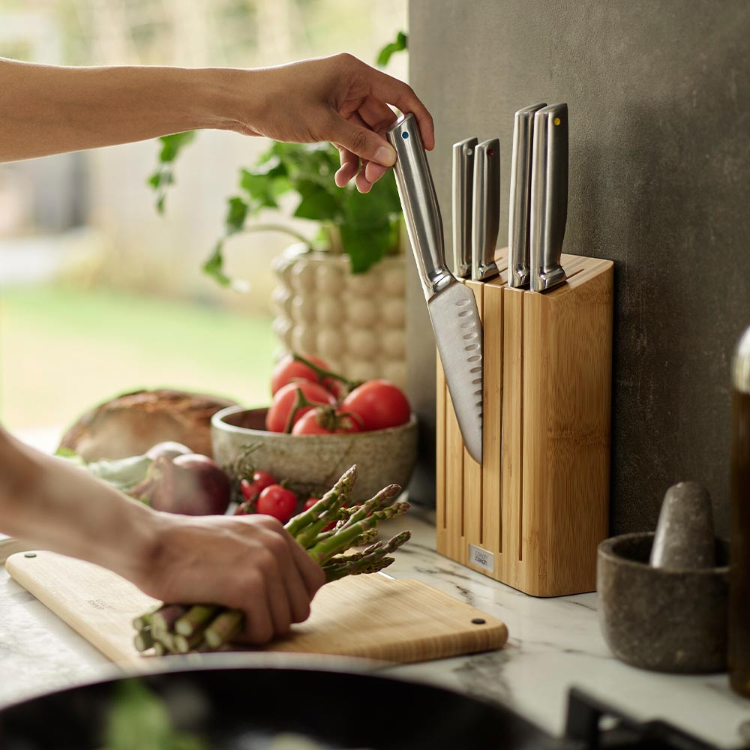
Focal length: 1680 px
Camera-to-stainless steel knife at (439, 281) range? Its depth is about 1.22 m.
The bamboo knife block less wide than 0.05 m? no
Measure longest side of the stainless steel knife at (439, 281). Estimated 0.26 m.
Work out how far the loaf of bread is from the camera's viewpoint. Around 1.56 m.
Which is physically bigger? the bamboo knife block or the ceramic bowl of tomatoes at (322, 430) The bamboo knife block.
